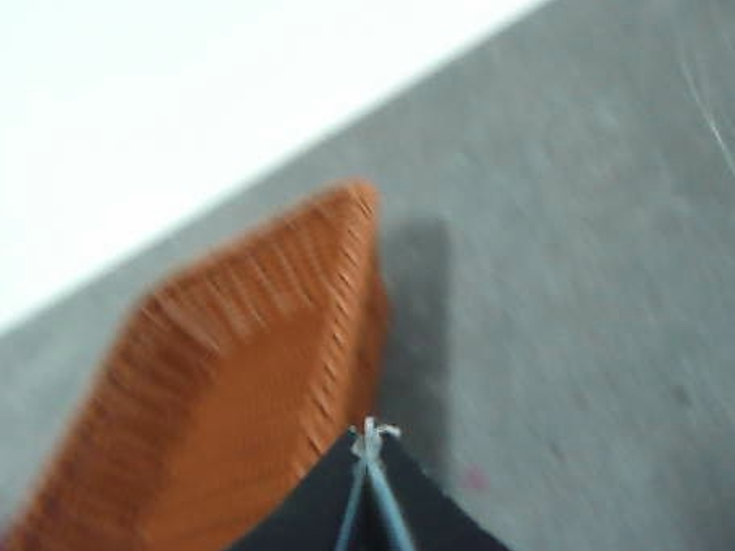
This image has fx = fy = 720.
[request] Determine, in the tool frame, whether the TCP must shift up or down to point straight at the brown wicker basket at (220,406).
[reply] It's down.
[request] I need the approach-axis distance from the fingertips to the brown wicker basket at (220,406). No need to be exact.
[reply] It's 11 in.
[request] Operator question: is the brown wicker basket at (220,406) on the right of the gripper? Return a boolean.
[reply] false
